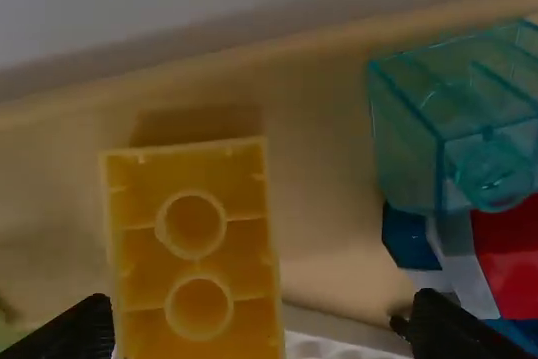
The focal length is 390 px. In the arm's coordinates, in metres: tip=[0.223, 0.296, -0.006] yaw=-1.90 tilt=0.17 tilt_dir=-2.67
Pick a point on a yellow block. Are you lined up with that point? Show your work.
Yellow block: pixel (195, 268)
Going straight down, the gripper lands at: (263, 313)
Gap right in the image ≈ -0.014 m
Gap up in the image ≈ 0.023 m
Image right, in the arm's axes = (cos(yaw), sin(yaw)) = (cos(-1.90), sin(-1.90)) = (-0.323, -0.946)
Image up, in the arm's axes = (-sin(yaw), cos(yaw)) = (0.946, -0.323)
Move = gap right * image right + gap up * image up = -0.014 * (-0.323, -0.946) + 0.023 * (0.946, -0.323) = (0.026, 0.006) m
New position = tip + move = (0.223, 0.296) + (0.026, 0.006) = (0.249, 0.302) m
Length of the move = sqrt(0.026^2 + 0.006^2) = 0.027 m
Lined up (within 0.02 m)? 0.027 >= 0.02, so no
